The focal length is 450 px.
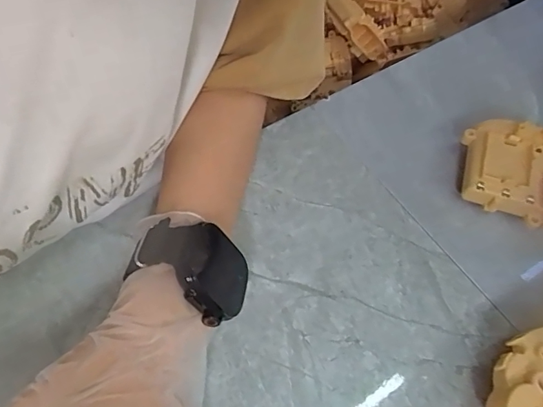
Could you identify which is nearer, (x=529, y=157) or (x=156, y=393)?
(x=156, y=393)

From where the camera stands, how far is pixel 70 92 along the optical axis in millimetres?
171

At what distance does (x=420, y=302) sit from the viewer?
0.30 m

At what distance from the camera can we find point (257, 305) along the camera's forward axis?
28.2cm

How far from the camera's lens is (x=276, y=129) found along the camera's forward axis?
356mm

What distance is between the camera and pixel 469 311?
11.69 inches

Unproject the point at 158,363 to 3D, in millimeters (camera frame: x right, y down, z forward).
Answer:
(-53, 75, 210)

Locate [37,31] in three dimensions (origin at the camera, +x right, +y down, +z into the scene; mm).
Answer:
(-78, -57, 149)

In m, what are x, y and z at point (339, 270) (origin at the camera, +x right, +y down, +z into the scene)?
(0.045, 0.045, 0.301)

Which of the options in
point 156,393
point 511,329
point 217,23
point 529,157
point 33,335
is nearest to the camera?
point 156,393

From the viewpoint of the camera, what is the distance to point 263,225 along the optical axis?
1.022ft

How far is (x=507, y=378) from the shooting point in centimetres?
24.6

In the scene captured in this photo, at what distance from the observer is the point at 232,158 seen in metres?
0.29

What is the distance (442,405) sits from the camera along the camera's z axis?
26.7 cm

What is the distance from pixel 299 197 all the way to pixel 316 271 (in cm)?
5.7

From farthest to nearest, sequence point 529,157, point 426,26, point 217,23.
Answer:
1. point 426,26
2. point 529,157
3. point 217,23

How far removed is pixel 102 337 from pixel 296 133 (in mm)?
212

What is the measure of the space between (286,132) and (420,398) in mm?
207

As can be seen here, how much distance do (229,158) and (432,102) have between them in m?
0.20

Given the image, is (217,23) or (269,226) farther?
(269,226)

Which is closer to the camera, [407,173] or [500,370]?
[500,370]

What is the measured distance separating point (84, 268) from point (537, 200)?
30.4 centimetres

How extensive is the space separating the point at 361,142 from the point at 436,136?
64 mm
